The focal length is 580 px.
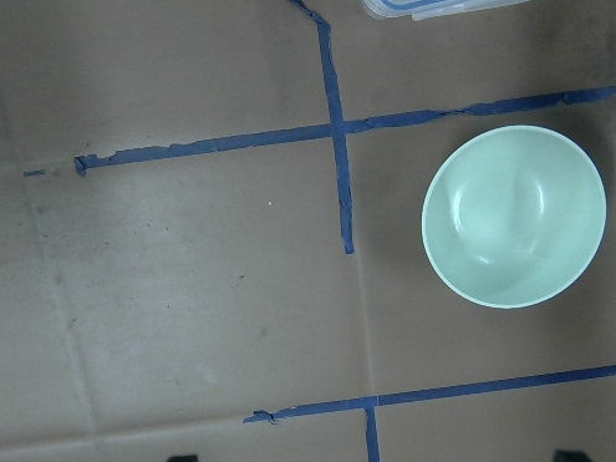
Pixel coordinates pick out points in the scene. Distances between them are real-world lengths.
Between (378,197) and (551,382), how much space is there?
0.752ft

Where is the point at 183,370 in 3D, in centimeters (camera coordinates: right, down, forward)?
(-10.7, 12.0, 49.7)

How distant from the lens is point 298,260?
1.558ft

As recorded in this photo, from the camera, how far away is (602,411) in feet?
1.644

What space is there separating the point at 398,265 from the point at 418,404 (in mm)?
129

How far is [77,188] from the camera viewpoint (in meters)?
0.464

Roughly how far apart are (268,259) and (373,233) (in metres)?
0.090

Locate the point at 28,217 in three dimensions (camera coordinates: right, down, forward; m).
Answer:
(-0.223, -0.011, 0.469)

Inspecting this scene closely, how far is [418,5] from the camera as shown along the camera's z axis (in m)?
0.360

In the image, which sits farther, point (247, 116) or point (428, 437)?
point (428, 437)

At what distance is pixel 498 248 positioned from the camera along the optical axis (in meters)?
0.466

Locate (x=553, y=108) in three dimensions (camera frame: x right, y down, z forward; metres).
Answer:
(0.193, -0.096, 0.447)

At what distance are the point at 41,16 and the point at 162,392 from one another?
0.313m

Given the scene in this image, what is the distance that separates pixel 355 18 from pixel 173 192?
194mm

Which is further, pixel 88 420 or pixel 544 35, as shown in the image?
pixel 88 420

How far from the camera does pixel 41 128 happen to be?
17.89 inches

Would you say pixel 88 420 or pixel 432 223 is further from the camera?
pixel 88 420

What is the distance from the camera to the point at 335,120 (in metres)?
0.451

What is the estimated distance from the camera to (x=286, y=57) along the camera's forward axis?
0.442m

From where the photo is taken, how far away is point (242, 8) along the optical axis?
43.5cm
